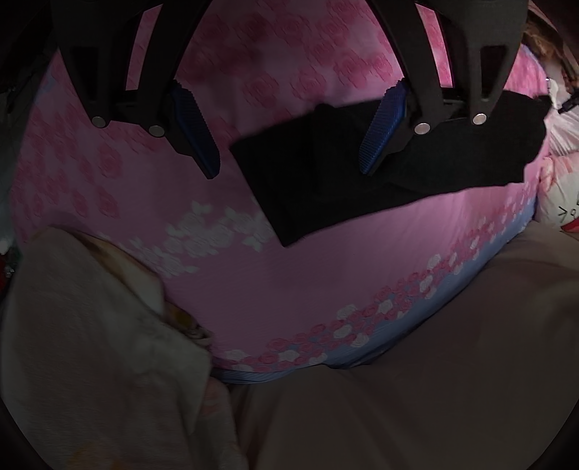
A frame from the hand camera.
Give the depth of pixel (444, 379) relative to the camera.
10.9 inches.
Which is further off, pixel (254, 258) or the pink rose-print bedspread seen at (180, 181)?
Pixel (254, 258).
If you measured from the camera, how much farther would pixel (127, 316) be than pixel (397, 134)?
4.5 inches.
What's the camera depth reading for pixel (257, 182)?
7.6 inches.
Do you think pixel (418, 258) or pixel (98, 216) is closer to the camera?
Pixel (98, 216).
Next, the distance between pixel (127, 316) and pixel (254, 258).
6.6 inches.
